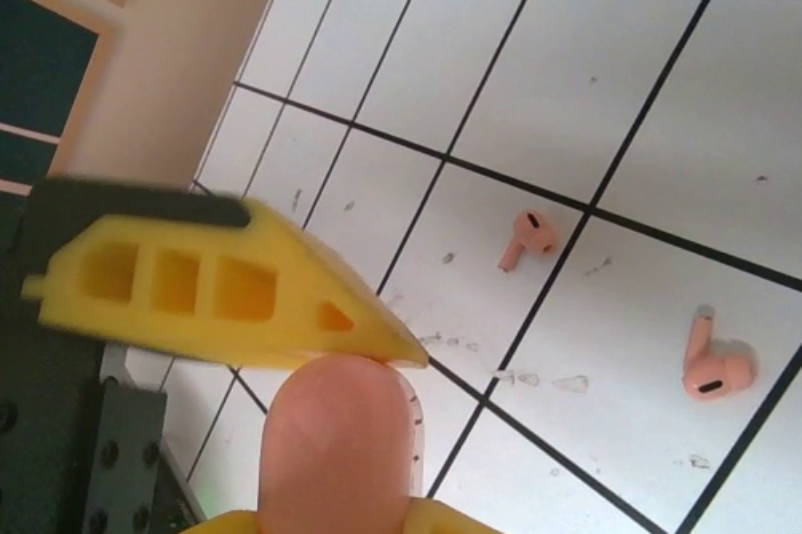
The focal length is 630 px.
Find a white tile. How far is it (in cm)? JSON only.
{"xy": [719, 168], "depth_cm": 24.3}
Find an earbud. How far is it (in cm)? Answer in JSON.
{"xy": [713, 376], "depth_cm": 21.9}
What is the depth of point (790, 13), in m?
0.236
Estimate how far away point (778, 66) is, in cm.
23.5
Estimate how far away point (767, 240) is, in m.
0.225
